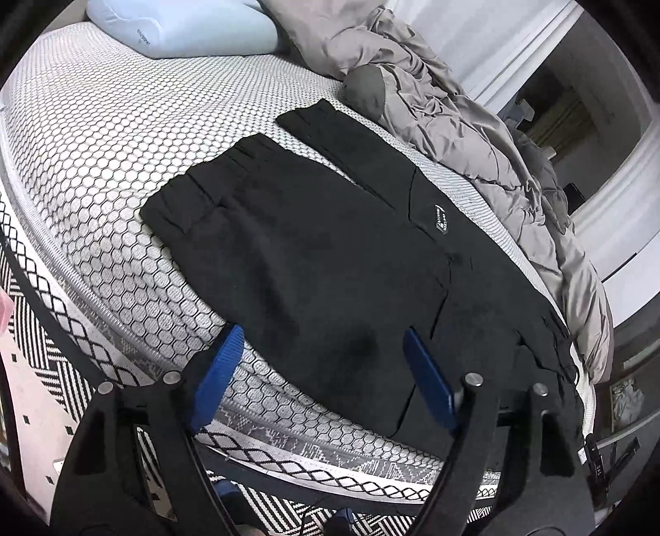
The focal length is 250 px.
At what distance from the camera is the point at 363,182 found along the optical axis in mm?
279

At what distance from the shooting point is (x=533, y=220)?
64.0 cm

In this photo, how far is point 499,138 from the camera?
0.646m

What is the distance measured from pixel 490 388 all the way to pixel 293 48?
775 millimetres

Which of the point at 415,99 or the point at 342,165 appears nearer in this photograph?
the point at 342,165

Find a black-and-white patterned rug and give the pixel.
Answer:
(29, 332)

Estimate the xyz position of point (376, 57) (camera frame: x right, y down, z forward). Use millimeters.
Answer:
(164, -617, 568)

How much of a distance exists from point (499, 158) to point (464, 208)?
1.122ft

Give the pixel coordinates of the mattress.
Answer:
(103, 136)

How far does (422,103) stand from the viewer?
61.5 cm

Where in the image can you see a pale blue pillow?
[185,24]

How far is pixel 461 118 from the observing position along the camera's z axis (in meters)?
0.685

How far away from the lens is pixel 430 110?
631 millimetres

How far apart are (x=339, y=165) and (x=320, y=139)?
0.049 meters

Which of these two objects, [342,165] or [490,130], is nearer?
[342,165]

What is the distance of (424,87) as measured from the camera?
63.6 centimetres

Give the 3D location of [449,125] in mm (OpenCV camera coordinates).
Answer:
(385, -419, 622)

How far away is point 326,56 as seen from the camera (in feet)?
1.642

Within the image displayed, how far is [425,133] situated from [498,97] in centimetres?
149.1
